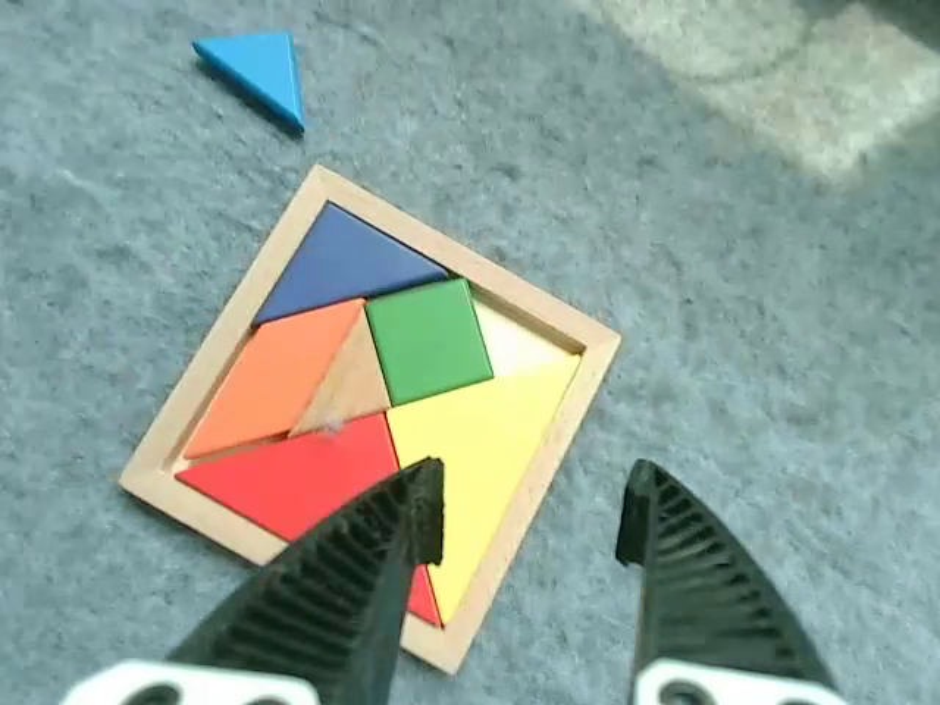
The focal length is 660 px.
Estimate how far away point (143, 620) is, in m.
0.210
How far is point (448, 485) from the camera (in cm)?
21.7
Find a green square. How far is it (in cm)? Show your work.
Location: (426, 329)
Endpoints: (414, 289), (442, 391)
Size in the image = sqrt((442 - 414)**2 + (391 - 289)**2) = 106 px
Physical size ~ 3.6 cm
Depth = focal length * physical size / size in the image = 660 * 3.6 / 106 = 22.4 cm
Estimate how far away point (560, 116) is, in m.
0.251
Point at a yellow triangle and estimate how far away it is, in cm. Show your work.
Location: (485, 426)
Endpoints: (391, 429), (513, 491)
Size in the image = sqrt((513 - 391)**2 + (491 - 429)**2) = 137 px
Physical size ~ 4.5 cm
Depth = focal length * physical size / size in the image = 660 * 4.5 / 137 = 21.7 cm
